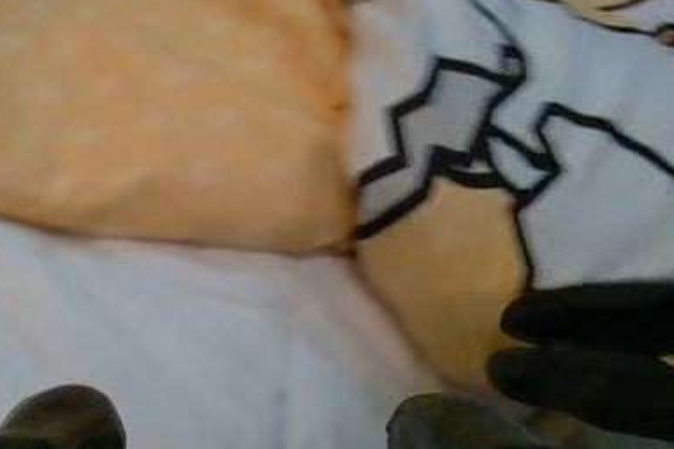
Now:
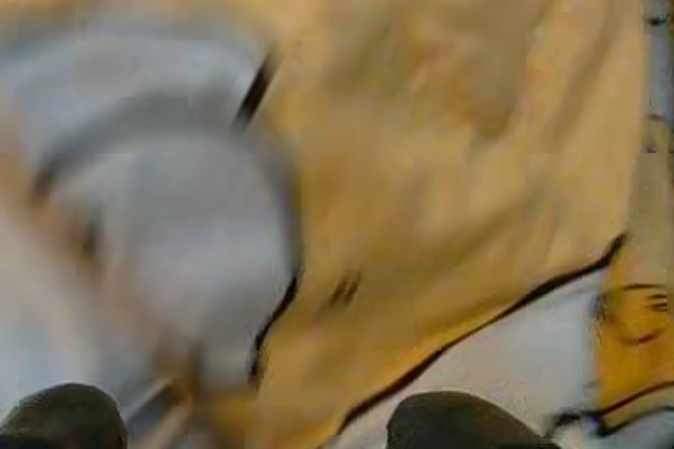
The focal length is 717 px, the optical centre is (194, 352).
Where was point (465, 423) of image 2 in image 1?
on the gripper
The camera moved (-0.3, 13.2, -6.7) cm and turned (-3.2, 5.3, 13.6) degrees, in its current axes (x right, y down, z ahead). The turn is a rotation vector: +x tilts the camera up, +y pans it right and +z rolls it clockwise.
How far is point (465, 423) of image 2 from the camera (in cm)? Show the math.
Match in image 1: it moves with the camera, so can't triangulate
Depth ≈ 8.8 cm
